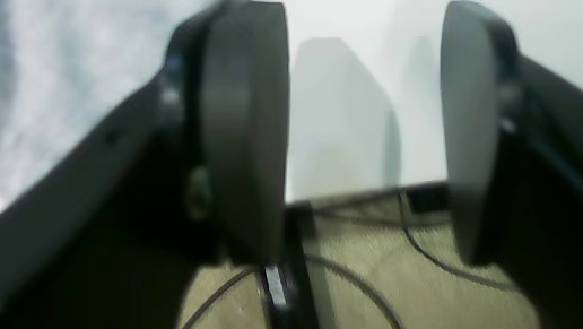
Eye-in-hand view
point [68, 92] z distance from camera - 6.6 inches
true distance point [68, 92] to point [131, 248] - 3.9 inches
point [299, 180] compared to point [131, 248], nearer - point [131, 248]
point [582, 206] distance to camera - 2.7 inches
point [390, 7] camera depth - 5.3 inches
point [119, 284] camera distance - 3.1 inches
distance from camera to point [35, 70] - 6.7 inches
